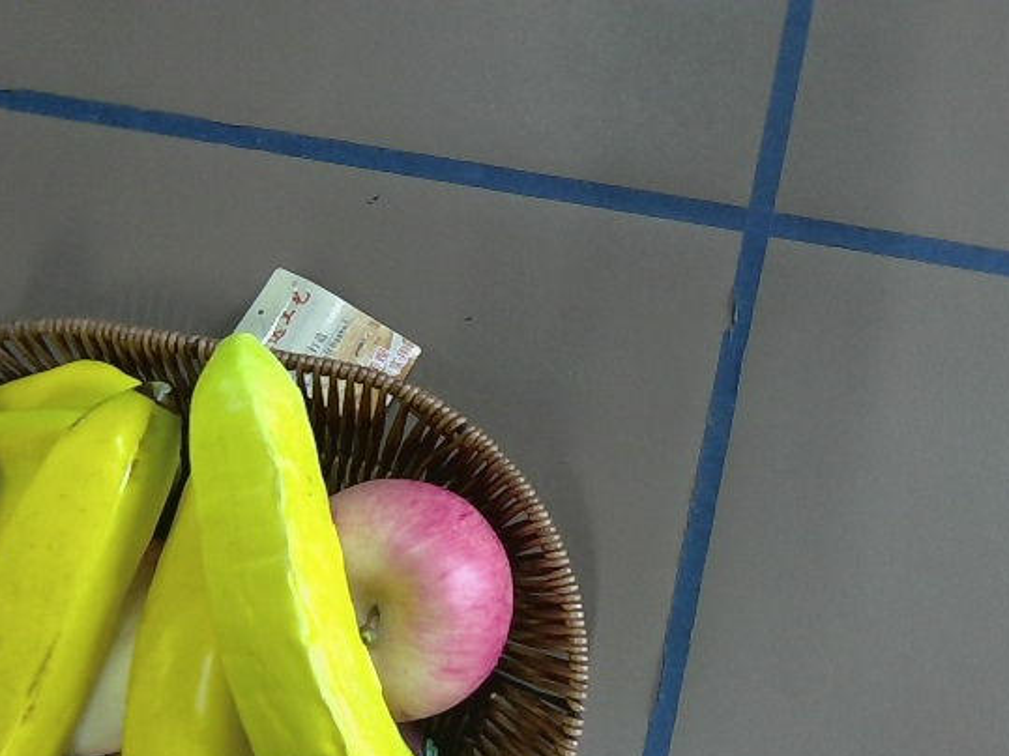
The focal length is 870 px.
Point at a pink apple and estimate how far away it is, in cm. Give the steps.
Pixel: (425, 560)
Edge pixels: (405, 479), (460, 699)
Size in pixels = sqrt((460 - 405)^2 + (699 - 479)^2) = 227 px
Real size ≈ 7.5 cm
Depth = focal length * real size / size in pixels = 870 * 7.5 / 227 = 28.7 cm
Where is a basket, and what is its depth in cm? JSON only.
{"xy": [506, 743], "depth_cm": 32.9}
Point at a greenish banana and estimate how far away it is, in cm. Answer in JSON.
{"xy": [326, 740], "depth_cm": 22.5}
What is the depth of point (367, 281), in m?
0.363
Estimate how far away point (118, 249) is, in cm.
37.2
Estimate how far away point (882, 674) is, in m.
0.342
